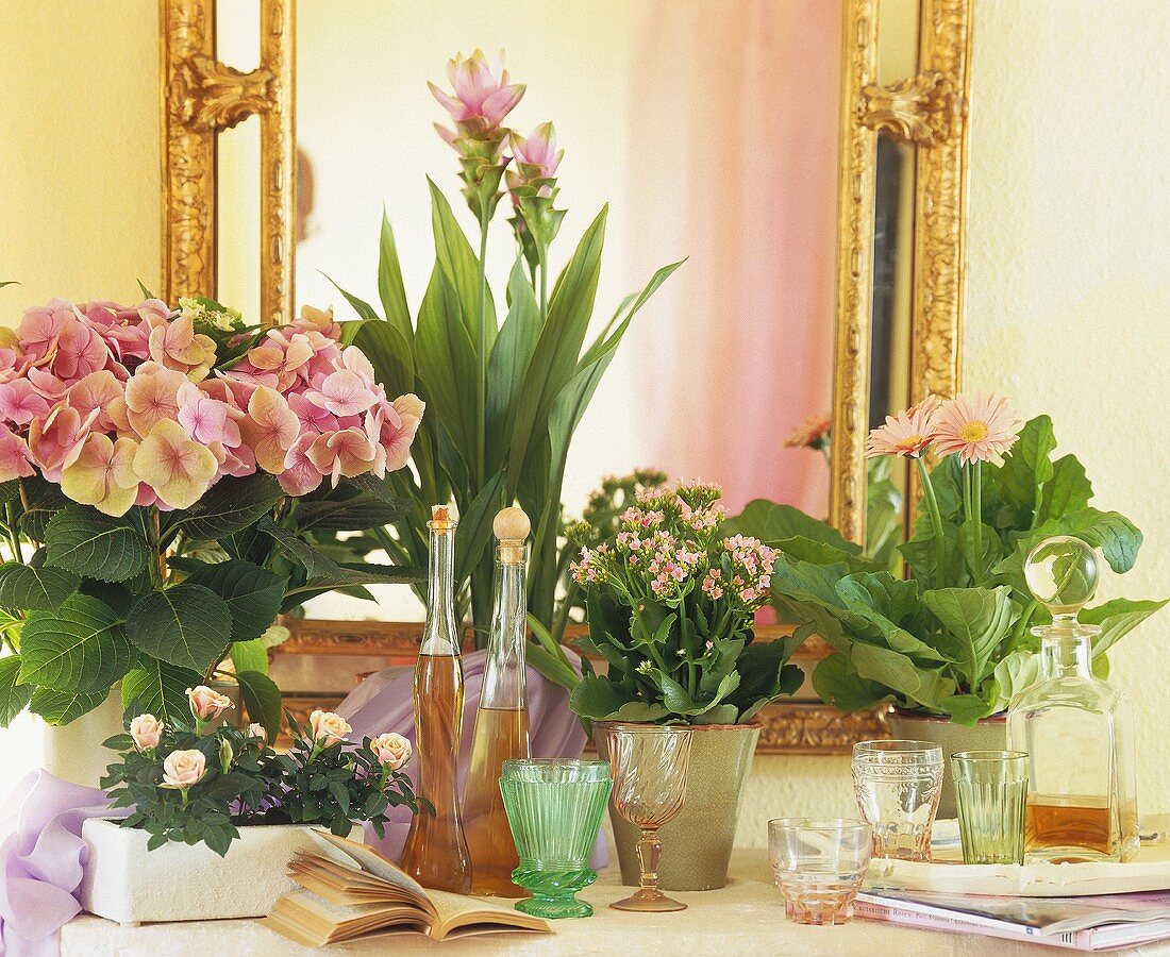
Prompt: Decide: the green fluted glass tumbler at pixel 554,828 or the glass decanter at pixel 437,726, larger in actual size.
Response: glass decanter

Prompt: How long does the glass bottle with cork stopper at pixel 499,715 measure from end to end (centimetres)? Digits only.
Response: 28

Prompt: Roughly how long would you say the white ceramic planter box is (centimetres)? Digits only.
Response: 19

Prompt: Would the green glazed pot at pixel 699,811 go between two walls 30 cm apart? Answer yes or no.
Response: Yes

